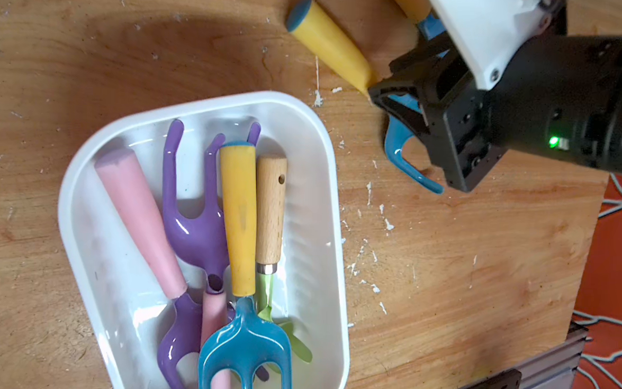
The distance from the camera to the point at (561,222) comes out to 57 cm.
The camera is separated from the point at (403,207) by 38 cm.
From where the picture was taken, the point at (53,250) is about 21 cm away.
From the point at (561,222) to the point at (53,250) it is 63 cm.
The estimated depth of the point at (566,372) from the camera is 70 cm.
